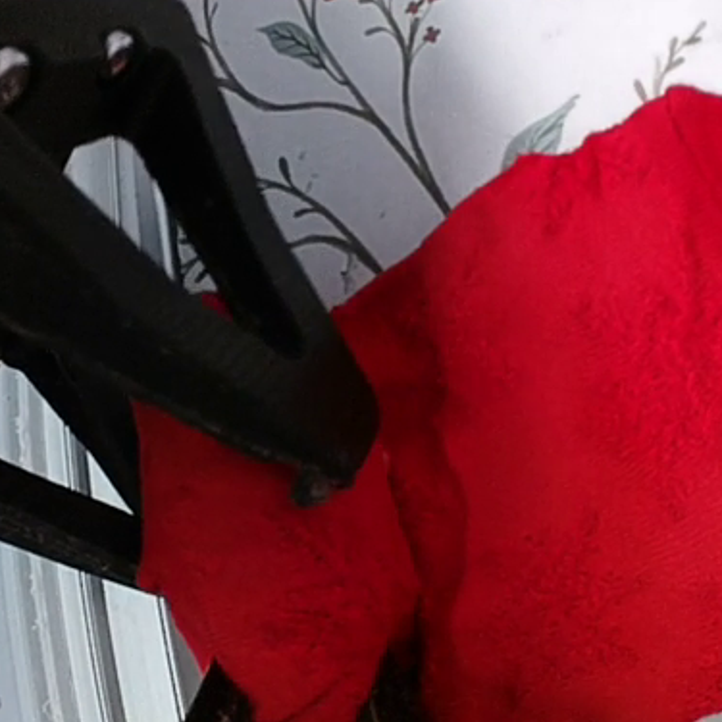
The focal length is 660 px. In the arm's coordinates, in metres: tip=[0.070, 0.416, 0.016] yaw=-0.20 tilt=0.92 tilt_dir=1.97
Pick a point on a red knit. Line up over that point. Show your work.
Red knit: at (626, 509)
Going straight down, the gripper lands at: (306, 671)
Error right in the picture ≈ 0.048 m
Error up in the picture ≈ 0.023 m
Picture right, in the arm's axes = (cos(yaw), sin(yaw)) = (cos(-0.20), sin(-0.20)) = (0.980, -0.199)
Picture up, in the arm's axes = (-sin(yaw), cos(yaw)) = (0.199, 0.980)
Move = error right · picture right + error up · picture up = 0.048 · (0.980, -0.199) + 0.023 · (0.199, 0.980) = (0.052, 0.013) m
Goal = tip + move = (0.070, 0.416) + (0.052, 0.013) = (0.122, 0.429) m
Distance to move = √(0.052² + 0.013²) = 0.054 m
Lined up already (within 0.02 m)? 0.054 ≥ 0.02, so no
